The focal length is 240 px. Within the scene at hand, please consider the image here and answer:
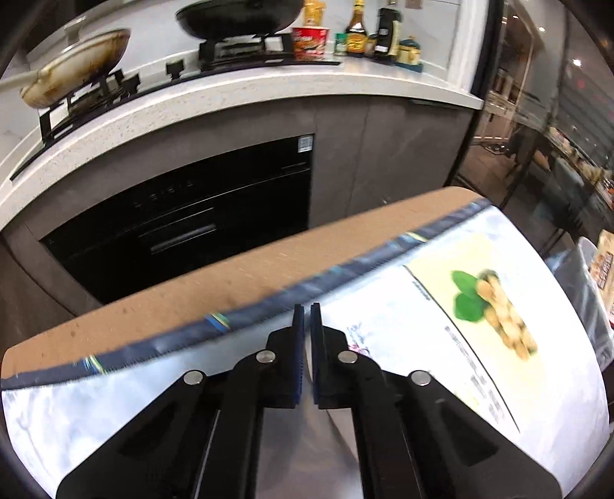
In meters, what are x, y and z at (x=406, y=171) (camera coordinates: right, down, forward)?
(0.294, -0.232, 0.628)

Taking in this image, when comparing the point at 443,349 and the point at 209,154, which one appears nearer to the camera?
the point at 443,349

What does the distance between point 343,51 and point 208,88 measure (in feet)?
2.144

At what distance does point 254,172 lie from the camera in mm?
409

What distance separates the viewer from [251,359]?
0.077 m

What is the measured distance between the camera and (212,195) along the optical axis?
1.305 feet

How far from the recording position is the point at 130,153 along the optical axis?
10.05 inches

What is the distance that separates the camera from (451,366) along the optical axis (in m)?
0.113

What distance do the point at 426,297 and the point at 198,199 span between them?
38.9cm

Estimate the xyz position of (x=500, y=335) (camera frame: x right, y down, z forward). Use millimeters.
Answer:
(143, 64, 122)

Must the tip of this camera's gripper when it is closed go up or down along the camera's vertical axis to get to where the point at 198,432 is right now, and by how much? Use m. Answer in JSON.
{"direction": "down", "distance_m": 0.020}

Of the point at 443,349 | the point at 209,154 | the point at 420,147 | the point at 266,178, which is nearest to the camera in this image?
the point at 443,349

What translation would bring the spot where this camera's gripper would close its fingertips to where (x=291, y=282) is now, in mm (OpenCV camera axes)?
(-10, -14, 18)

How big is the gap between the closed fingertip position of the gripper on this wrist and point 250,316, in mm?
34

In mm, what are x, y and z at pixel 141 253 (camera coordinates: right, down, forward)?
(-338, 7, 397)

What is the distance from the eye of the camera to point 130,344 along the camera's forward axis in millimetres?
113

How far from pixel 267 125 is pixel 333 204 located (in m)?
0.287

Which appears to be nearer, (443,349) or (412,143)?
(443,349)

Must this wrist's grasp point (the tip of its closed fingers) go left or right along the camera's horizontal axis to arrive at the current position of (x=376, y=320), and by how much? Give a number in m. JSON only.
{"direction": "right", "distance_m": 0.042}

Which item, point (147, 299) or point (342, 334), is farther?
point (147, 299)

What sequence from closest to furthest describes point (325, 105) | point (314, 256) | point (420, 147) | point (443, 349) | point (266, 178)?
1. point (443, 349)
2. point (314, 256)
3. point (325, 105)
4. point (266, 178)
5. point (420, 147)

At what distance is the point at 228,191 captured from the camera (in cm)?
41.2

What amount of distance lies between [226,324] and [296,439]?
0.250 feet

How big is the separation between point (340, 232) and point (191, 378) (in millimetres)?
140

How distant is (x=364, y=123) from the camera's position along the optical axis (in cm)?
43.4

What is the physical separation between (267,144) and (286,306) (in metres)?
0.329

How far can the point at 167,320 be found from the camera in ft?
0.414
